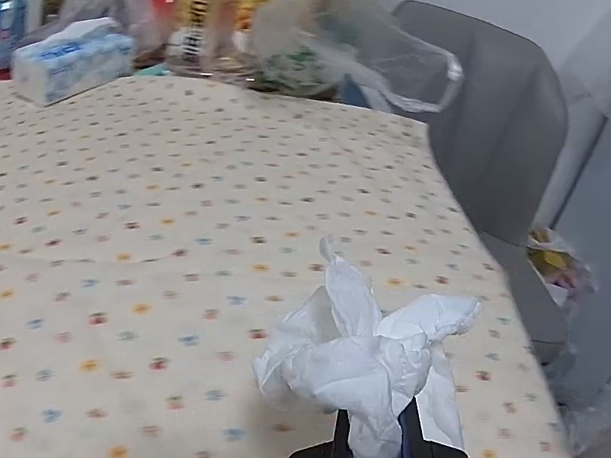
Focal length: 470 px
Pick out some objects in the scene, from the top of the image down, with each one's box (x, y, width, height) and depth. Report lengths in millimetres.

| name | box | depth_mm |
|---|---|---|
| gray plastic chair | [394, 1, 173, 363] | 989 |
| tissue pack | [12, 18, 122, 87] | 396 |

